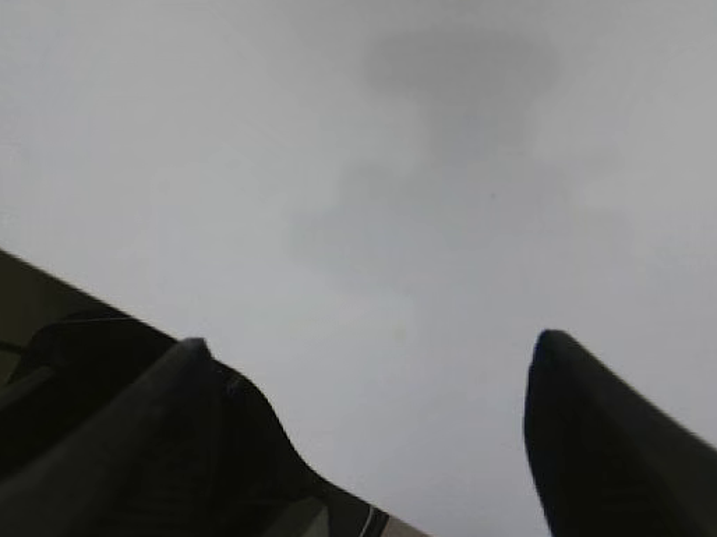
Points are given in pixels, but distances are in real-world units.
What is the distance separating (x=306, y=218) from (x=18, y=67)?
0.162 meters

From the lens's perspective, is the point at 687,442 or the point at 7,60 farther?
the point at 7,60

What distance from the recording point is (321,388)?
1.058 ft

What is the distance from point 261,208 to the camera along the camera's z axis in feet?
1.076

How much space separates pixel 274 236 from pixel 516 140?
0.404 ft

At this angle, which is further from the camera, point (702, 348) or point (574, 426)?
point (702, 348)

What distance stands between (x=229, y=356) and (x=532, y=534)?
16.0cm

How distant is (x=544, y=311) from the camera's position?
1.029 ft

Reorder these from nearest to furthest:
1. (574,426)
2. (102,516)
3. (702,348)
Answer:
(102,516) < (574,426) < (702,348)

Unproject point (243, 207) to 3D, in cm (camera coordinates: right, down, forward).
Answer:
(-5.5, -2.9, 32.9)

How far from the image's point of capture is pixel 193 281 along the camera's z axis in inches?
13.02

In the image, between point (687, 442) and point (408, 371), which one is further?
point (408, 371)

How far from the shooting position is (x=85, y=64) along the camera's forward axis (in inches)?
13.35

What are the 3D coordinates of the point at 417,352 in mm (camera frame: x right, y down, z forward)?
(28, 39, 319)

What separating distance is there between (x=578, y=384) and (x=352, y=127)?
244 mm

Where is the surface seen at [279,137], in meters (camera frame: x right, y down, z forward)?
(-0.038, -0.063, 0.328)

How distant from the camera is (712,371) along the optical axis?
30.6cm

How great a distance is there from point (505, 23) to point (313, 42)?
9.2 centimetres

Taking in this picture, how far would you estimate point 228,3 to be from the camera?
0.331 meters

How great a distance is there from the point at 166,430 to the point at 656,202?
10.78 inches

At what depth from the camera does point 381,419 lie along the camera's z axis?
0.319m

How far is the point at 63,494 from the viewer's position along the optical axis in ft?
0.250

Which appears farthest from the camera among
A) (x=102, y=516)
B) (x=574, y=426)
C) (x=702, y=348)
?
(x=702, y=348)
